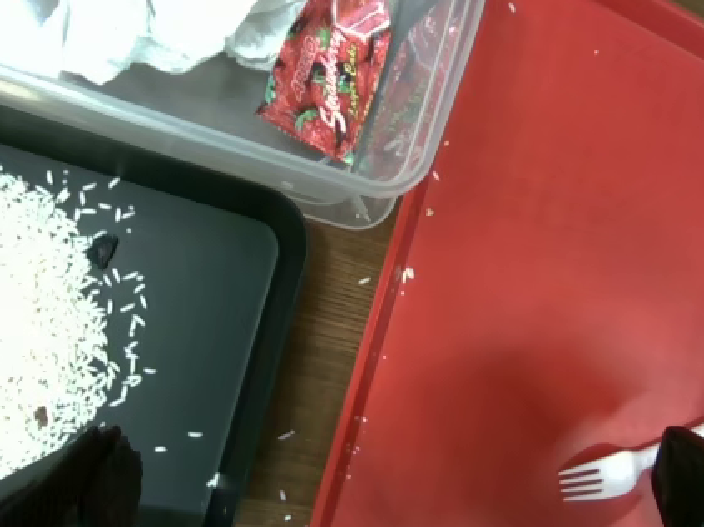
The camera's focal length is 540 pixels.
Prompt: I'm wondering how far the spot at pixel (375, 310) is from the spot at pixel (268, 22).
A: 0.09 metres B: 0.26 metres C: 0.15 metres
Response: C

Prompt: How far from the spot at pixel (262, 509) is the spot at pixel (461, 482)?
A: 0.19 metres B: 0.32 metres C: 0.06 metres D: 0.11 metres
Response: D

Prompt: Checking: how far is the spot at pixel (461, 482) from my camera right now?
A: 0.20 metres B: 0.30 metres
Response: B

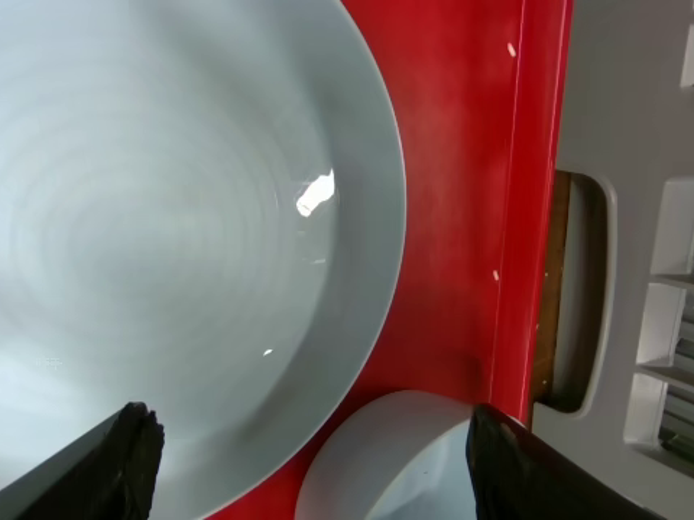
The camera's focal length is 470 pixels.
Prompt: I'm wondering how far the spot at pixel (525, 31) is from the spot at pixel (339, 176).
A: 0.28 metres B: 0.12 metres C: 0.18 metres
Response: B

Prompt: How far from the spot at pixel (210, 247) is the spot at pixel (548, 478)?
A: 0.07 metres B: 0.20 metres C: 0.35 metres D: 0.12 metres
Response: D

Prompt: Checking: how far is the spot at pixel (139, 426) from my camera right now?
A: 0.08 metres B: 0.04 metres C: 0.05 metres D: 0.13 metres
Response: A

